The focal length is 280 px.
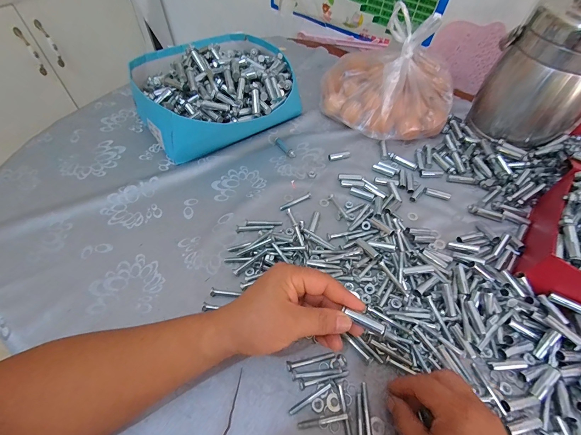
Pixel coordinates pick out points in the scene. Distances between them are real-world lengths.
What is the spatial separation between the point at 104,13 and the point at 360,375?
4.735 ft

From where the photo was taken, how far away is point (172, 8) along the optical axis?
1.086 meters

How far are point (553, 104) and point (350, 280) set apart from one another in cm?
45.4

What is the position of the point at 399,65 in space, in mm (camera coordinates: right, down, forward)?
(182, -253, 471)

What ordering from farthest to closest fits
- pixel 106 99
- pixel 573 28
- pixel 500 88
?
pixel 106 99 → pixel 500 88 → pixel 573 28

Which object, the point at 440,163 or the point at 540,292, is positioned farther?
the point at 440,163

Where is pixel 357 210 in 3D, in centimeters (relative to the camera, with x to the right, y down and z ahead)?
(10.6, -1.2, 44.9)

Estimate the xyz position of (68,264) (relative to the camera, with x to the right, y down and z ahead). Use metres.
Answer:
(-0.294, 0.063, 0.376)

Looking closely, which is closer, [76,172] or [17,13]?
[76,172]

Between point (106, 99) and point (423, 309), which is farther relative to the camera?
point (106, 99)

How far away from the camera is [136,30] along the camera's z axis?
1.183 m

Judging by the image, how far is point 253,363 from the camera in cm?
31.9

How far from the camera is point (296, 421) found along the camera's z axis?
0.951 ft

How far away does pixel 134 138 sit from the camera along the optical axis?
531 mm

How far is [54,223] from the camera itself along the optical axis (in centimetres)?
41.5

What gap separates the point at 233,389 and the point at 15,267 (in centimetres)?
32.7

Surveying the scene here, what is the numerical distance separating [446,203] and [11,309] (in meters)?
0.624

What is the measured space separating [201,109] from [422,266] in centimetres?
40.2

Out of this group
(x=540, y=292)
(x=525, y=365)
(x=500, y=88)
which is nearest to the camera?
(x=525, y=365)

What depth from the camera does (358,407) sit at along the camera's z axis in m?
0.297

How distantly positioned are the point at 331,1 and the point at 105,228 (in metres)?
0.753

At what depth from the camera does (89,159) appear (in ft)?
1.619

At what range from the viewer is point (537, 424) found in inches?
11.36
